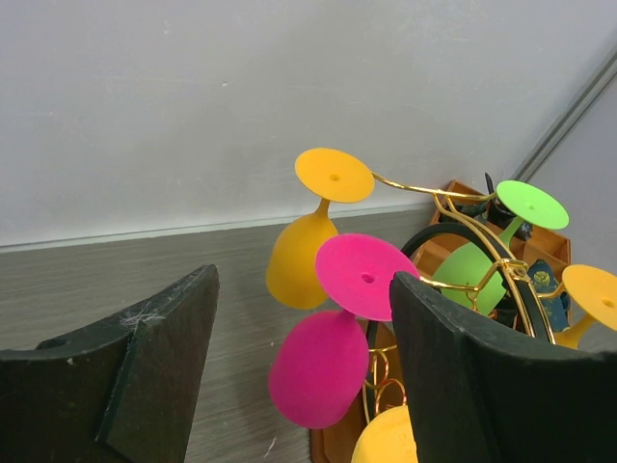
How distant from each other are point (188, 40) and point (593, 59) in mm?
717

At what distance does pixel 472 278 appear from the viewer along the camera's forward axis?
425mm

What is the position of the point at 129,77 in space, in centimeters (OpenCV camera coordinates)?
(-20.1, -17.4, 41.9)

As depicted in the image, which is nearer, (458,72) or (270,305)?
(270,305)

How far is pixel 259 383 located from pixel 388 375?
164mm

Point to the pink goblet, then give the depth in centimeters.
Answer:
[328,362], 29.0 centimeters

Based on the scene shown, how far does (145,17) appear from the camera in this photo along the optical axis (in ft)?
1.258

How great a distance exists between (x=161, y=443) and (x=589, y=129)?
92.0cm

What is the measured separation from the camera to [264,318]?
519 mm

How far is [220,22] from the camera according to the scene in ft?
1.357

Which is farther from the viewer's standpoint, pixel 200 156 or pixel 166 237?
pixel 166 237

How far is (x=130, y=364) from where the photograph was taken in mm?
76

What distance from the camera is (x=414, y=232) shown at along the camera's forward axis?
72.8 cm

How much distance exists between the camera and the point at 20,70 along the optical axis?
377mm

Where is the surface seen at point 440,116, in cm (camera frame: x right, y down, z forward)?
(22.6, -20.1, 64.8)

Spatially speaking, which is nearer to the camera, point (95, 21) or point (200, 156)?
point (95, 21)

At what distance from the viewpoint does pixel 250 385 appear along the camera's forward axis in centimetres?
45.1

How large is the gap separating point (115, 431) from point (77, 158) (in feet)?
1.582
